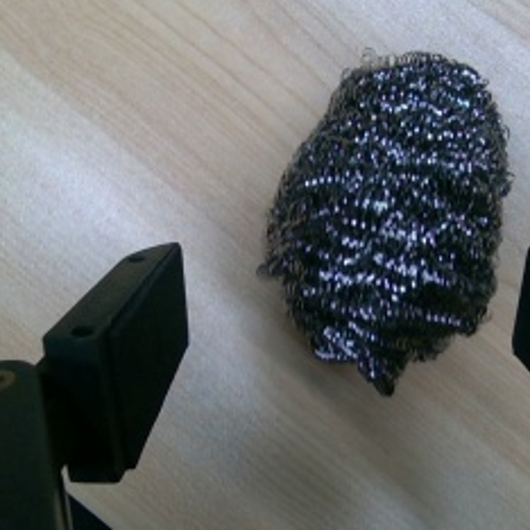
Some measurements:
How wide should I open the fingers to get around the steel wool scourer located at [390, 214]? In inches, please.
2 inches
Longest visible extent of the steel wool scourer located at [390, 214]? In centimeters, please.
7 centimeters
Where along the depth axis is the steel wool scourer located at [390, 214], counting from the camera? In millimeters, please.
91 millimeters
